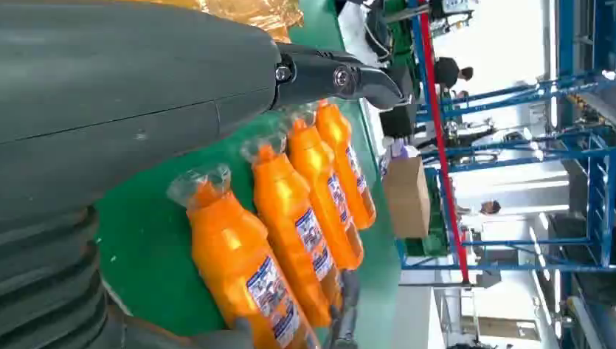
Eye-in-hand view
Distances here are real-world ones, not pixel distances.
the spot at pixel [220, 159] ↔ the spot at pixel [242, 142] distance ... 48 mm.
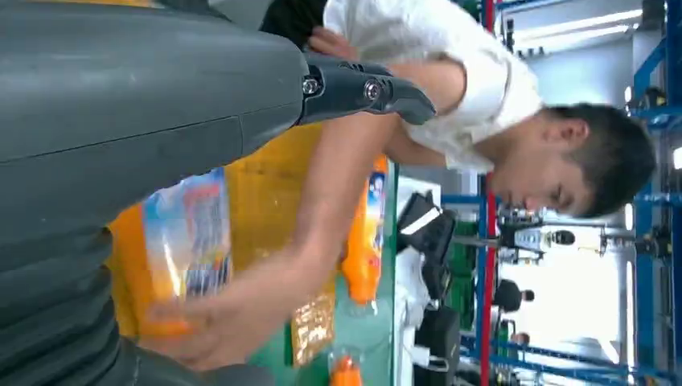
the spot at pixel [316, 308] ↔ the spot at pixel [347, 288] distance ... 113 mm.
